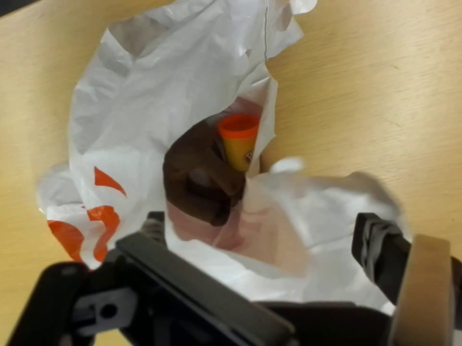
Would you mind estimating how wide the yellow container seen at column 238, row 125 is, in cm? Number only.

3.6

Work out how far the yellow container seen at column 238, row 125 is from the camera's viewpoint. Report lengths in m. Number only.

0.390

